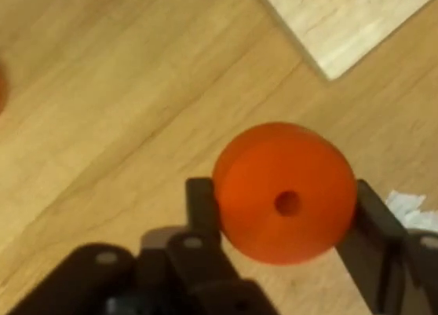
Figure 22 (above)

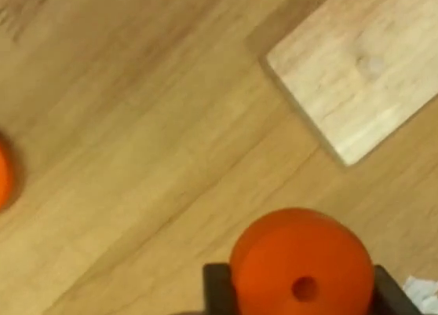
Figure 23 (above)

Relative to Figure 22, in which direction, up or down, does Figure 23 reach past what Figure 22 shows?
up

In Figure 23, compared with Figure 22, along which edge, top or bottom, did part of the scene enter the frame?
top

